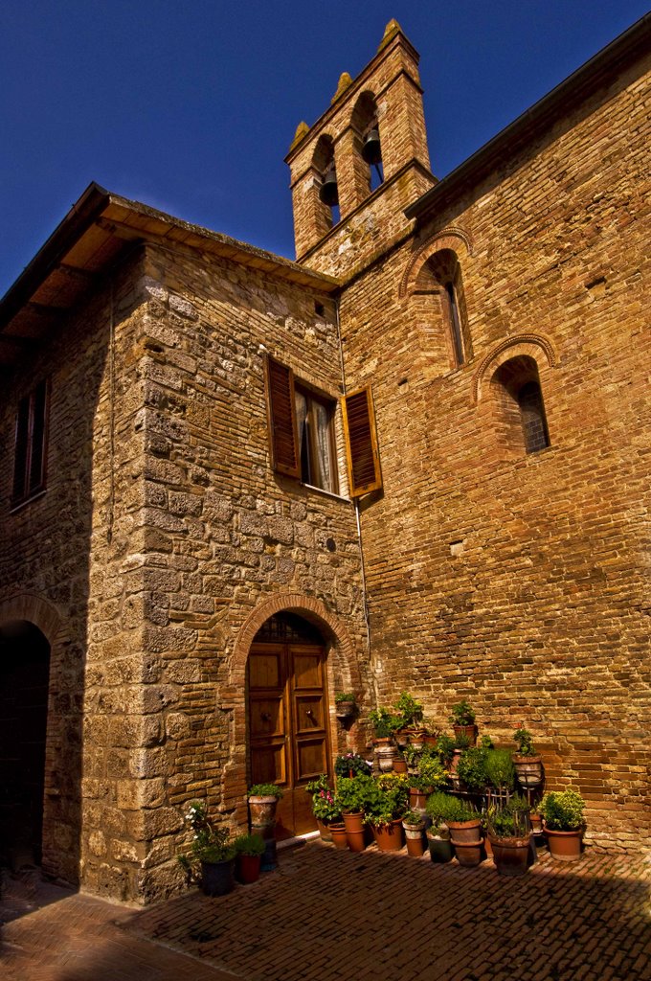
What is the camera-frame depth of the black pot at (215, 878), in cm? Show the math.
Opposite edges: (217, 861), (217, 897)
Actual span parallel to the image plane ≈ 30.9 cm
Span in pixels = 897 − 861 = 36 px
Focal length ≈ 640 px
Depth = focal length × actual span ÷ span in pixels = 640 × 30.9 ÷ 36 = 549.3 cm
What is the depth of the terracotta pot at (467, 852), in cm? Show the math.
Opposite edges: (454, 854), (484, 854)
Actual span parallel to the image plane ≈ 27.2 cm
Span in pixels = 484 − 454 = 30 px
Depth = focal length × actual span ÷ span in pixels = 640 × 27.2 ÷ 30 = 580.3 cm
